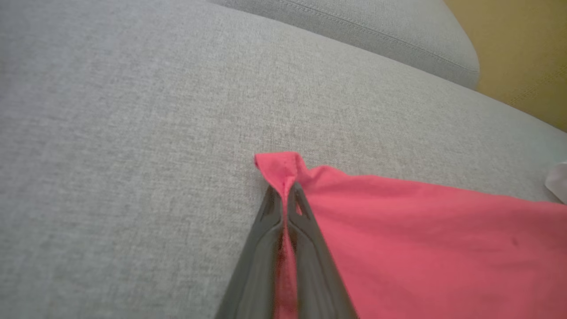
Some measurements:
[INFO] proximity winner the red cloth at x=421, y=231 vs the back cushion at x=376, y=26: the red cloth
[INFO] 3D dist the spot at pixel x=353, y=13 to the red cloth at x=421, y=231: 14 in
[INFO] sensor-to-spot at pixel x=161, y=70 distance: 5 in
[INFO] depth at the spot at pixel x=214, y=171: 4 in
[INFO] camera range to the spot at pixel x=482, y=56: 19 in
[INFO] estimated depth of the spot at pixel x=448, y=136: 7 in
